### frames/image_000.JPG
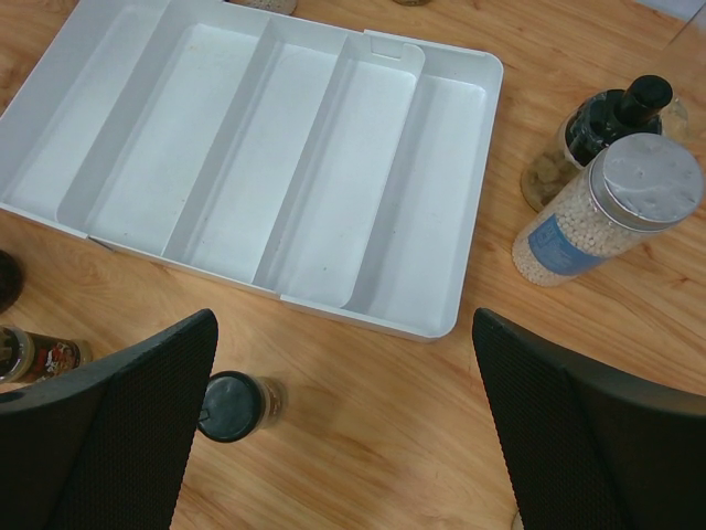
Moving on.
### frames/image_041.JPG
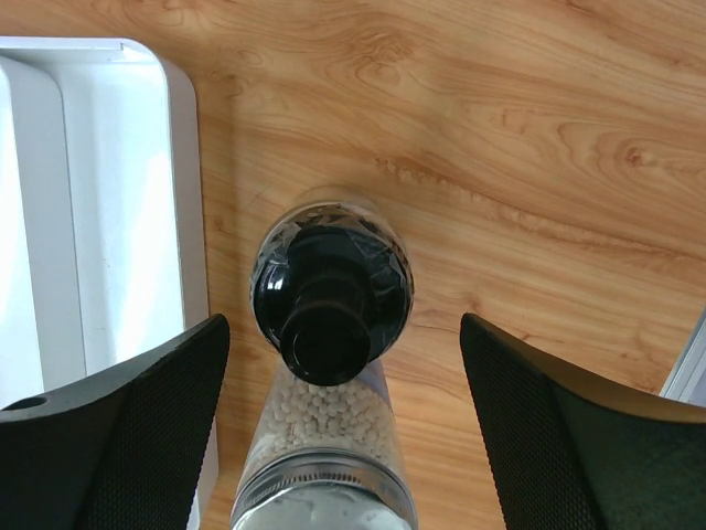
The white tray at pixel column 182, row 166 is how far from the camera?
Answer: The depth is 21.0 cm.
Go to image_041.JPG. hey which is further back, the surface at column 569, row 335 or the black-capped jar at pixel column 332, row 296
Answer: That's the surface at column 569, row 335.
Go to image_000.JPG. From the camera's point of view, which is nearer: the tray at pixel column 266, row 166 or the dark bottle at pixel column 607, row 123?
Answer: The dark bottle, by the look of it.
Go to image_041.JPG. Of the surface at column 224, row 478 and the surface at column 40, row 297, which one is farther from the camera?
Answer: The more distant is the surface at column 224, row 478.
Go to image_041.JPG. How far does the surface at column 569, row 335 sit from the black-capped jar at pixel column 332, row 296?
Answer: Just about 21.2 cm.
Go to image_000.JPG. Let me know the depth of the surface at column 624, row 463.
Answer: 6.9 cm.
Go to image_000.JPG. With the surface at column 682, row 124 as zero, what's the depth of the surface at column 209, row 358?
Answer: -18.9 cm, approximately.
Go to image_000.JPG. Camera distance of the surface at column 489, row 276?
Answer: Its depth is about 37.6 cm.
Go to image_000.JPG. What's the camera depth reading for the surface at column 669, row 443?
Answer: 6.0 cm from the camera.
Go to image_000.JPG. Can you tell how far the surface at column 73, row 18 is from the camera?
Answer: About 41.5 cm.
